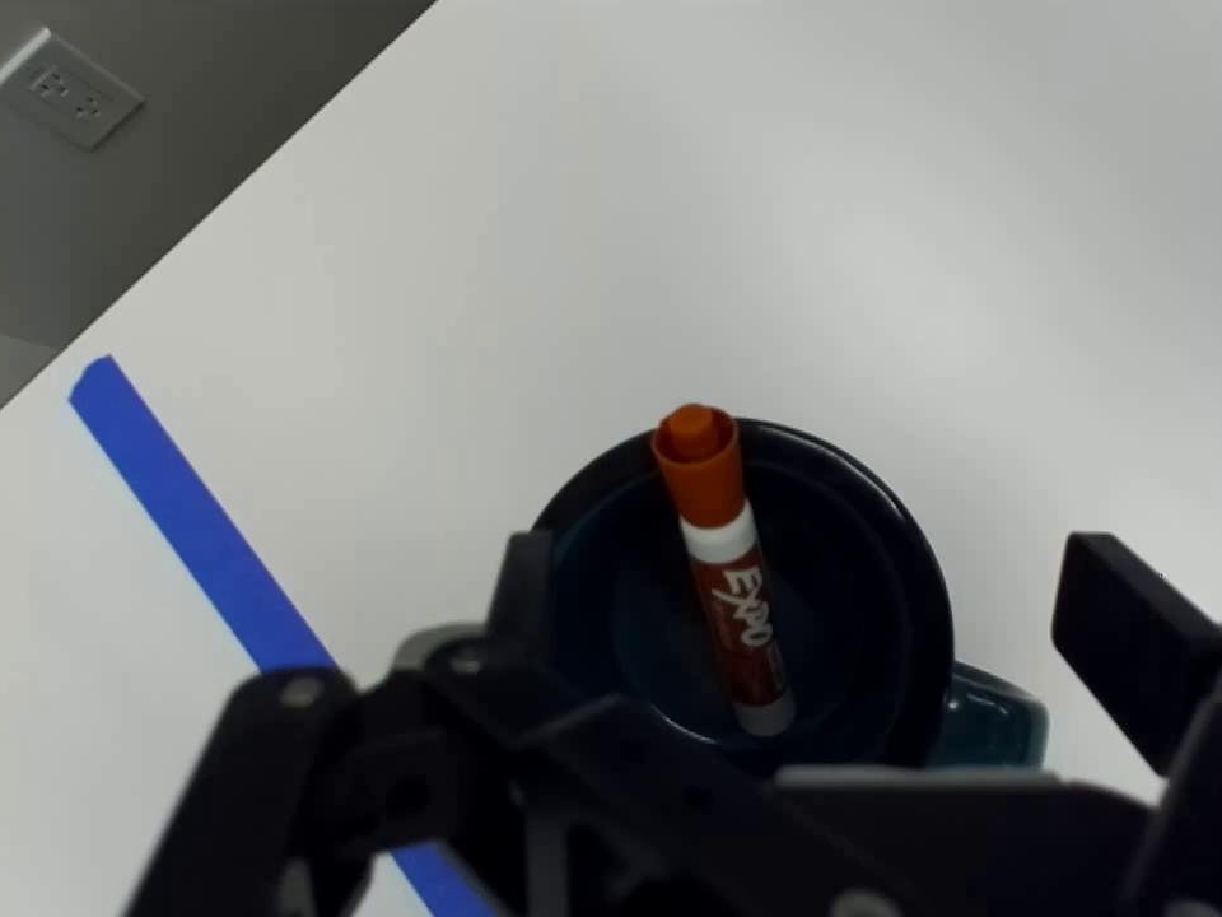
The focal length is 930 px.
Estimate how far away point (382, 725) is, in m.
0.111
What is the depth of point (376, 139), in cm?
33.2
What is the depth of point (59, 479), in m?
0.339
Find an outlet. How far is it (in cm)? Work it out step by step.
Pixel: (56, 87)
Opposite edges: (12, 56), (114, 128)
Apparent span = √((114 - 12)² + (128 - 56)²) = 125 px
Physical span ≈ 10.2 cm
Distance = focal length × physical span / apparent span = 930 × 10.2 / 125 = 75.9 cm
